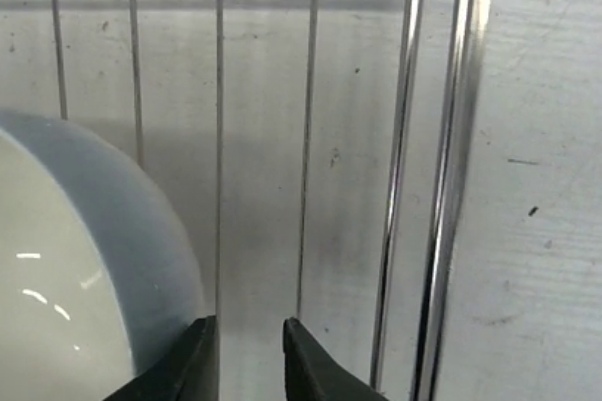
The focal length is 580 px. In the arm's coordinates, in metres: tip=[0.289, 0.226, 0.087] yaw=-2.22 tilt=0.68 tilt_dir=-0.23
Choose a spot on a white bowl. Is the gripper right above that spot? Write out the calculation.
White bowl: at (36, 266)
Where the gripper would land: (312, 241)
Error right in the image ≈ -0.074 m
Error up in the image ≈ 0.003 m
Image right, in the arm's axes = (cos(yaw), sin(yaw)) = (cos(-2.22), sin(-2.22)) = (-0.605, -0.797)
Image up, in the arm's axes = (-sin(yaw), cos(yaw)) = (0.797, -0.605)
Move = error right · image right + error up · image up = -0.074 · (-0.605, -0.797) + 0.003 · (0.797, -0.605) = (0.047, 0.057) m
Goal = tip + move = (0.289, 0.226) + (0.047, 0.057) = (0.336, 0.283) m
Length of the move = √(0.047² + 0.057²) = 0.074 m
Lined up (within 0.02 m)? 0.074 ≥ 0.02, so no
